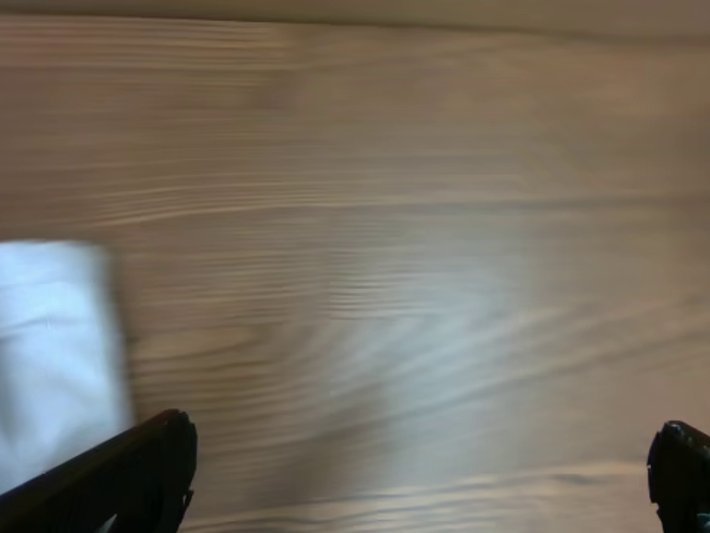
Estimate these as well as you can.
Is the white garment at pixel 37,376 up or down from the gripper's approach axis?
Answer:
down
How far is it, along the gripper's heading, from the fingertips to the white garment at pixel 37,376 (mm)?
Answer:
138 millimetres
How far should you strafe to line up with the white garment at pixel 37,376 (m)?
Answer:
0.214 metres to the left
